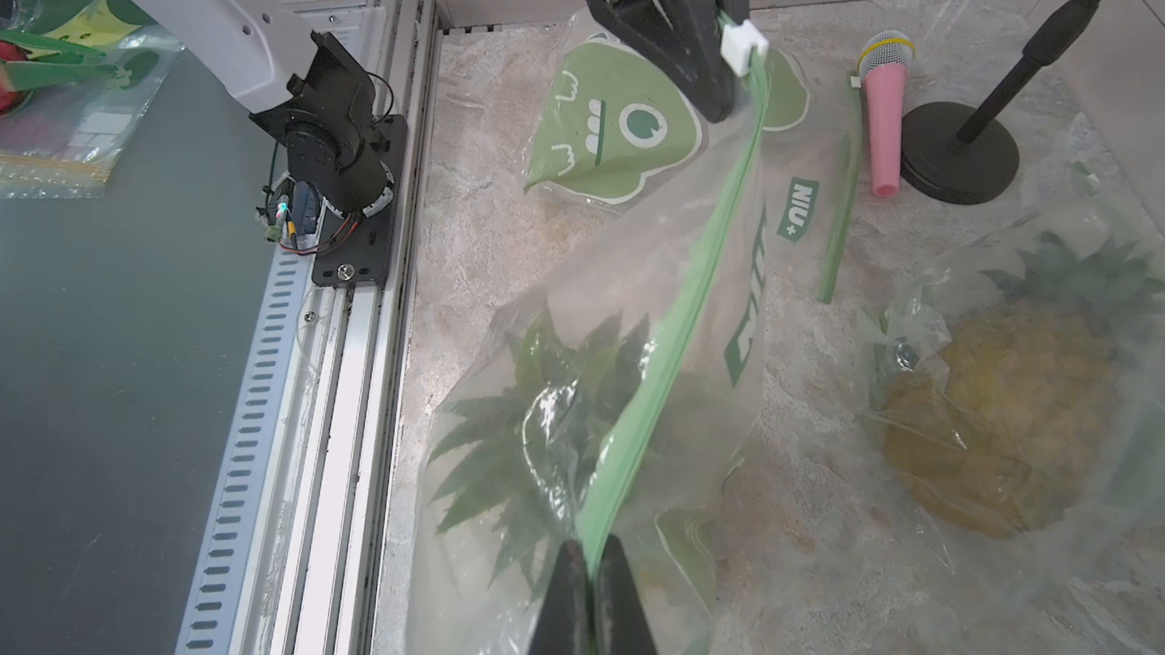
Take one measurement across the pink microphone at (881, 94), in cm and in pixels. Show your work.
Actual size ≈ 16.1 cm
Opposite edges: (872, 185), (889, 30)
Size in the image = √((889 − 872)² + (185 − 30)²) = 156 px
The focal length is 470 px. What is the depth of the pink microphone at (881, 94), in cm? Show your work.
Distance = focal length × actual size ÷ size in the image = 470 × 16.1 ÷ 156 = 48.5 cm
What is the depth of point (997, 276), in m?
0.34
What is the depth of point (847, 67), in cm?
54.7
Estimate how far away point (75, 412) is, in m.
0.42
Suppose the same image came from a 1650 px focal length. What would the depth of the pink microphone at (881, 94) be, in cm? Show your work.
Distance = focal length × actual size ÷ size in the image = 1650 × 16.1 ÷ 156 = 170.3 cm
